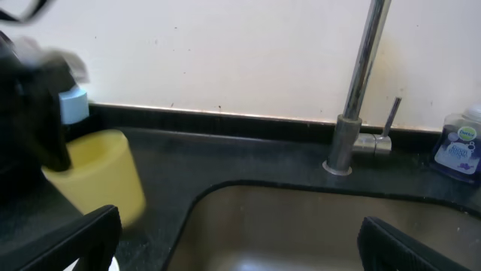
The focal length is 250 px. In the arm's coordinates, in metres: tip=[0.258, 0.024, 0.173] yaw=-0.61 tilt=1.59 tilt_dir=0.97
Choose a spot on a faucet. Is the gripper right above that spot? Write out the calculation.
Faucet: pixel (351, 141)
Going straight down, the gripper lands: below the image
Error right in the image ≈ 0.168 m
Error up in the image ≈ 0.271 m
Image right, in the arm's axes = (cos(yaw), sin(yaw)) = (cos(-0.61), sin(-0.61)) = (0.820, -0.573)
Image up, in the arm's axes = (-sin(yaw), cos(yaw)) = (0.573, 0.820)
Move = error right × image right + error up × image up = 0.168 × (0.820, -0.573) + 0.271 × (0.573, 0.820) = (0.293, 0.126) m
Target = tip + move = (0.258, 0.024) + (0.293, 0.126) = (0.551, 0.150) m
Length of the move = √(0.293² + 0.126²) = 0.319 m
Lined up (within 0.02 m)? 0.319 ≥ 0.02, so no
